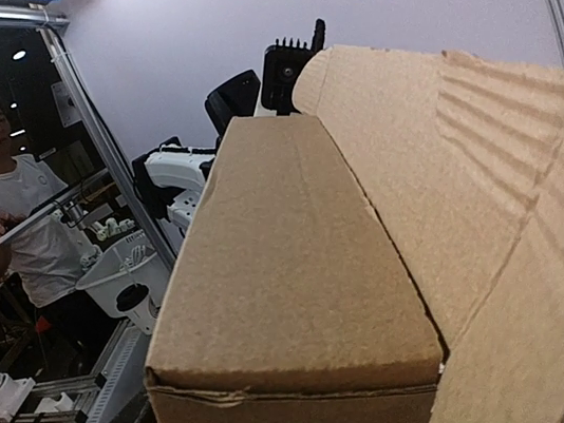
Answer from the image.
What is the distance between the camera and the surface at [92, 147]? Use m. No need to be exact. 0.81
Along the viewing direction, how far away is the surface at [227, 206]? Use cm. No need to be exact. 9
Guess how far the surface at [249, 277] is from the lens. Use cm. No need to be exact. 7
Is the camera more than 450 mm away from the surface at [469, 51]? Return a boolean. True
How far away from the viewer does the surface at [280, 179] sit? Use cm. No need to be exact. 11
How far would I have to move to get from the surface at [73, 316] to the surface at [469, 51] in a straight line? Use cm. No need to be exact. 151
